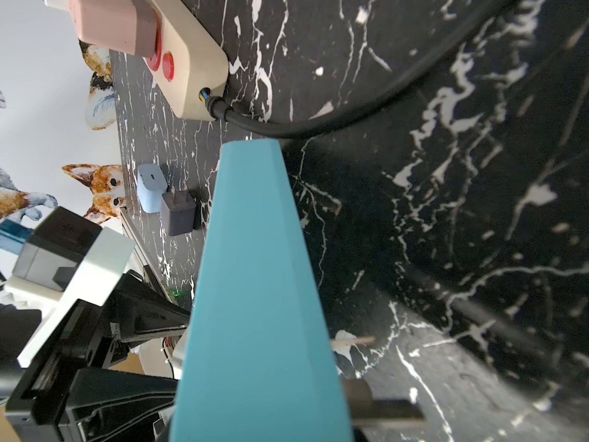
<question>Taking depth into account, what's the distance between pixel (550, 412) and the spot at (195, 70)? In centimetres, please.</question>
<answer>20.6 cm</answer>
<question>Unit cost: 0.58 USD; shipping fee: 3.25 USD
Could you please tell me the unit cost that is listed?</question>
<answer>The listed unit cost is 0.58 USD.</answer>
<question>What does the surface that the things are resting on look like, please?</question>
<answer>It is a dark, marble-patterned surface with white veins.</answer>
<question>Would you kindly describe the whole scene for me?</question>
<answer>A long teal object extends across a dark surface with white marble-like veins, with black mechanical parts at the lower left. Near the top is a cream-coloured block with red round parts, a pink piece on it and a dark cable leading away. Small blue and dark grey blocks sit to the left, and a pale wall with animal pictures is beyond them.</answer>
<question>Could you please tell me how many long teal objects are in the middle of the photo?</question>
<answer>There is one long teal object in the middle of the photo.</answer>
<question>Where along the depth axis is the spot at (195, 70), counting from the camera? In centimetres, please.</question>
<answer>14.7 cm</answer>
